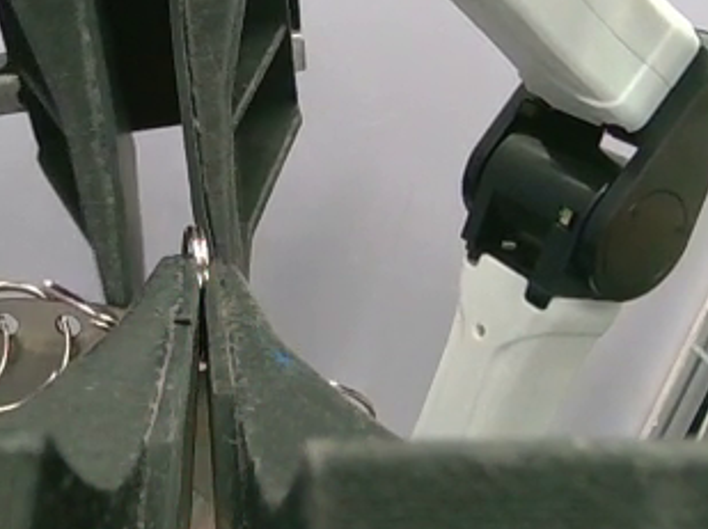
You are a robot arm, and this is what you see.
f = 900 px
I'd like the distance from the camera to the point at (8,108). Seen from the camera, the point at (8,108) lies at a depth of 0.212 m.
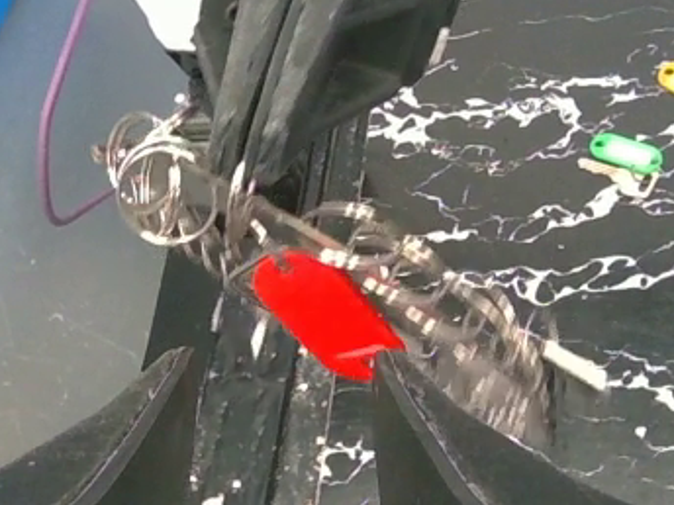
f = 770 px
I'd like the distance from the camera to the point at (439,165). Seen from the camera, the point at (439,165) lies at a depth of 0.586 m.
